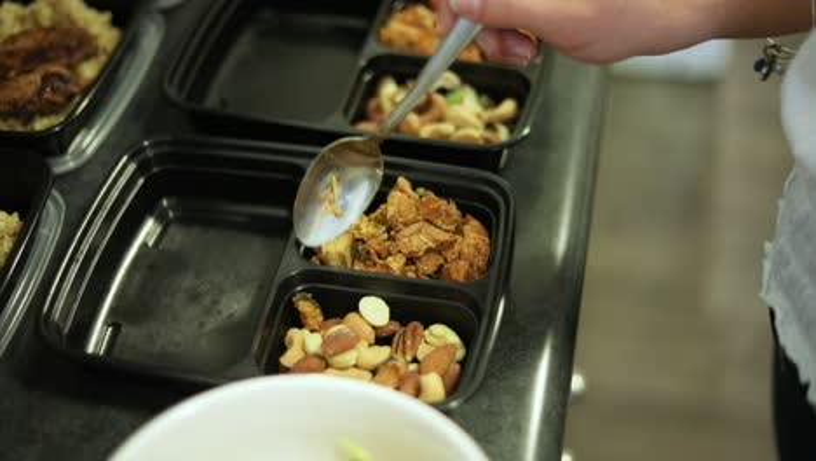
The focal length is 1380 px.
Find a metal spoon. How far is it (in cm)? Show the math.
Pixel: (363, 158)
Edges: (299, 238), (469, 21)
Apparent size = sqrt((469 - 299)^2 + (238 - 21)^2) = 276 px
Physical size: about 13.5 cm
Depth = focal length * physical size / apparent size = 1380 * 13.5 / 276 = 67.5 cm
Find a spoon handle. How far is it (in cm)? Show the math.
Pixel: (433, 72)
Edges: (379, 137), (471, 21)
Apparent size = sqrt((471 - 379)^2 + (137 - 21)^2) = 148 px
Physical size: about 6.7 cm
Depth = focal length * physical size / apparent size = 1380 * 6.7 / 148 = 62.5 cm
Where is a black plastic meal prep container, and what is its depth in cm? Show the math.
Pixel: (243, 264)
Edges: (58, 275), (511, 250)
Apparent size = sqrt((511 - 58)^2 + (275 - 250)^2) = 454 px
Physical size: about 22.0 cm
Depth = focal length * physical size / apparent size = 1380 * 22.0 / 454 = 66.9 cm
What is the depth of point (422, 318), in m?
0.636
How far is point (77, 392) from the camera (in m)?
0.609
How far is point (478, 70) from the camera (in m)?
0.749
